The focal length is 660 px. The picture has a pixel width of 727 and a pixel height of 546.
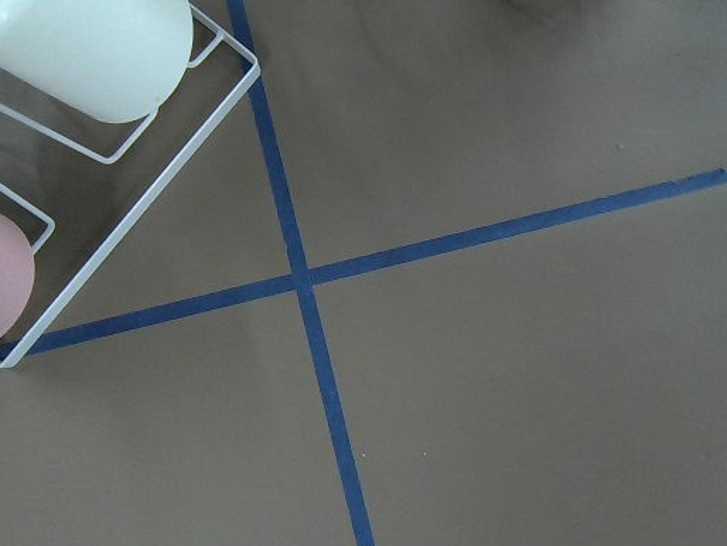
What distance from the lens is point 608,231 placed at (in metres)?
0.392

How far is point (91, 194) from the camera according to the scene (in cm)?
38.9

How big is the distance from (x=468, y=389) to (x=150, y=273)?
7.75 inches

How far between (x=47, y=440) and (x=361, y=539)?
0.186 m

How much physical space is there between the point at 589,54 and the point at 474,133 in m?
0.088

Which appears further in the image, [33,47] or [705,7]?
[705,7]

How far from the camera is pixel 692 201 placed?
395mm

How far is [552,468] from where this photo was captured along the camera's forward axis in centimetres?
37.8

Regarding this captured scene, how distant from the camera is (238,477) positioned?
37.5 centimetres

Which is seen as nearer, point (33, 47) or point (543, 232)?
point (33, 47)

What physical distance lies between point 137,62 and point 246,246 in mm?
129

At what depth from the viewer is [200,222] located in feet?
1.278

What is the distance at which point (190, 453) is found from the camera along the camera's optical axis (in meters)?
0.376

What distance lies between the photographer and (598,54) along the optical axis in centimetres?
40.3

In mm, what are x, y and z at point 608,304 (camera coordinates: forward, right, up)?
(388, 147, -19)

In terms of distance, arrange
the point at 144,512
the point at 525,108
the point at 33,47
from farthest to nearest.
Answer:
the point at 525,108 > the point at 144,512 > the point at 33,47

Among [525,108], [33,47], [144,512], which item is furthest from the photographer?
[525,108]

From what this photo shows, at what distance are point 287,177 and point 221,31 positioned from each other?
9.3cm

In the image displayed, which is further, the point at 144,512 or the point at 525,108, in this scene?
the point at 525,108

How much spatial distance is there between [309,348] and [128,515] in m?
0.137

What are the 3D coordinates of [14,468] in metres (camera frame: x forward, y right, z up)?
(0.373, -0.195, -0.110)

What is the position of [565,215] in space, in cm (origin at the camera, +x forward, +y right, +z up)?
(39.3, 12.1, 3.5)

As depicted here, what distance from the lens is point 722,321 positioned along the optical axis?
388 mm
